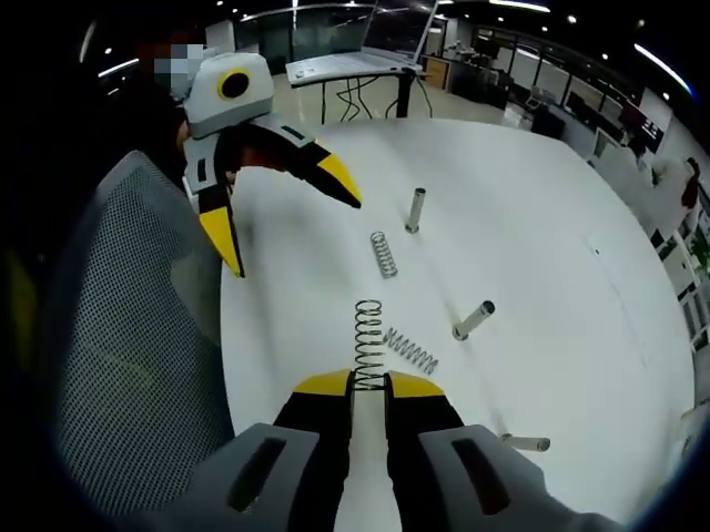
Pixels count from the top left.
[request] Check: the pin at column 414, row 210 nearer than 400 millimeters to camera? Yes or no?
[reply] Yes.
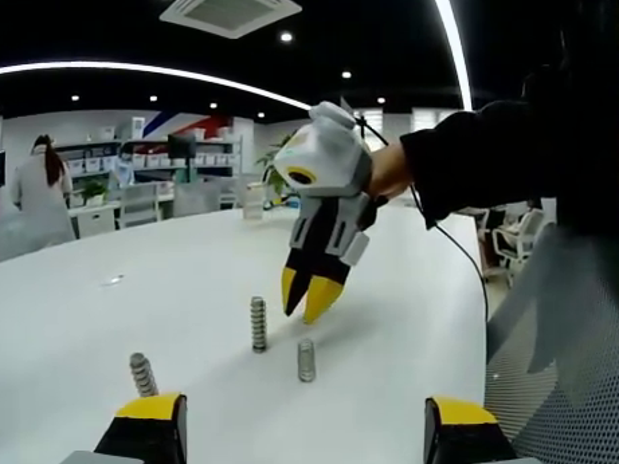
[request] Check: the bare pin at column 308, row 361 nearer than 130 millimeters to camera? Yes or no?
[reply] No.
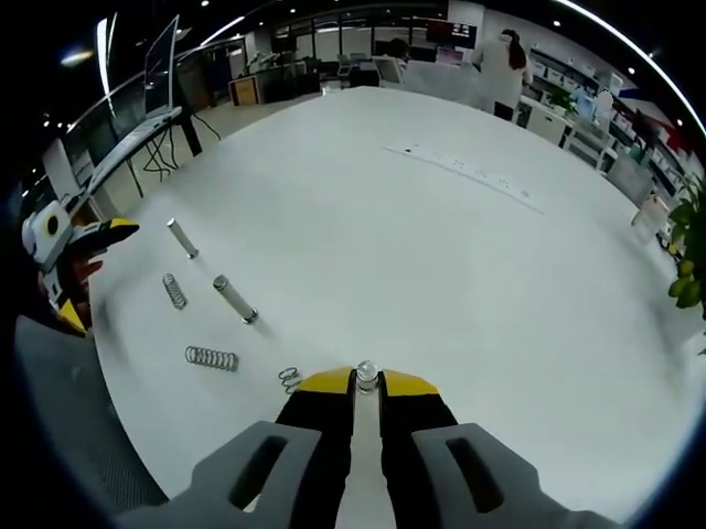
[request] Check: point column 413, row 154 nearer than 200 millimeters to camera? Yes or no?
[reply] No.
